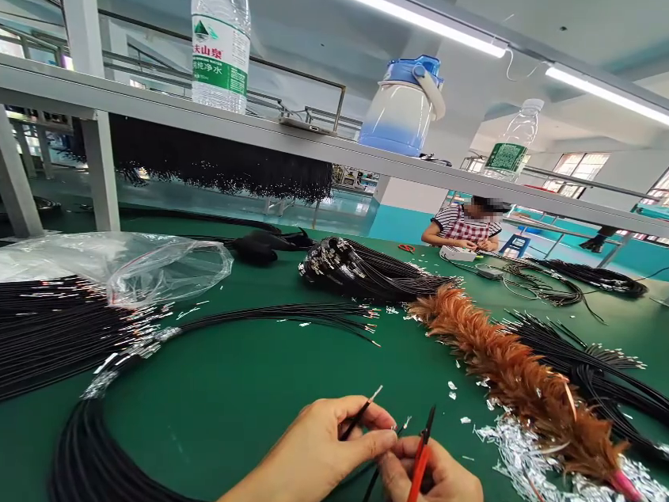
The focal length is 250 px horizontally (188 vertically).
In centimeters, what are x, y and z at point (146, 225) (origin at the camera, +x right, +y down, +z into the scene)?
(-70.2, -13.3, 114.2)

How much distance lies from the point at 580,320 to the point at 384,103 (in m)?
1.05

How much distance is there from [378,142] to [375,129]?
1.06 inches

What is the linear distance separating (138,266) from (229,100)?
40.8 centimetres

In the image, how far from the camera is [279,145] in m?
0.38

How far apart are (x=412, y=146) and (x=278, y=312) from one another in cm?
50.2

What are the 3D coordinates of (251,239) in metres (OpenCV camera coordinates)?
(-0.233, -0.047, 0.802)

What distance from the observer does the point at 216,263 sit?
0.74 meters

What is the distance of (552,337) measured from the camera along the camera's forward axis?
0.57 metres

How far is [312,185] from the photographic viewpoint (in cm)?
193.2

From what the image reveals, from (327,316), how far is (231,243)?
448 mm

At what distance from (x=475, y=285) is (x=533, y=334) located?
0.31 meters

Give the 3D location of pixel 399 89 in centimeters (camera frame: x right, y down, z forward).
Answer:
(10.3, -34.1, 36.8)

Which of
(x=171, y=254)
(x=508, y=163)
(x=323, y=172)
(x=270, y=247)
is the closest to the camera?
(x=508, y=163)

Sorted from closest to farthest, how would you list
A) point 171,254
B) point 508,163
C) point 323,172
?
point 508,163 → point 171,254 → point 323,172

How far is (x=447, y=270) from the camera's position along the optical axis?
0.96 m

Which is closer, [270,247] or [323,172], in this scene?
[270,247]

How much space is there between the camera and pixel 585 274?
115.1 centimetres

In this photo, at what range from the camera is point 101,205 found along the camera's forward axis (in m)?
0.74

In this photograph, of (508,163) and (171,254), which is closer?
(508,163)

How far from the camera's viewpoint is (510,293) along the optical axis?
825mm

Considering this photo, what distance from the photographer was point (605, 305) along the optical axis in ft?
2.79
